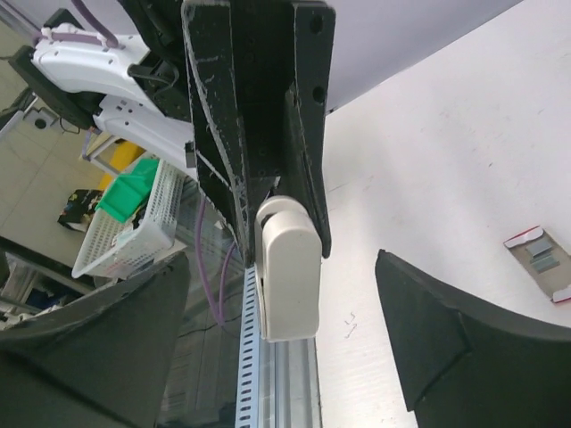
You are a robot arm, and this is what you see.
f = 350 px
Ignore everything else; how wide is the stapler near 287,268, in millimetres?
It's about 28 millimetres across.

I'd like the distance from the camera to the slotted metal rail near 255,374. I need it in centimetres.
Close to 47.5 centimetres.

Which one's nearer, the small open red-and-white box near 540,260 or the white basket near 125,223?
The small open red-and-white box is closest.

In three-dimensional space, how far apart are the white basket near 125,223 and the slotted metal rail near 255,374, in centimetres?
Around 59.6 centimetres.

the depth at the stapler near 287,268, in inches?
Approximately 5.4 inches.

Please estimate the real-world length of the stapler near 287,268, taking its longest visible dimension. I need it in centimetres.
close to 6.4 centimetres

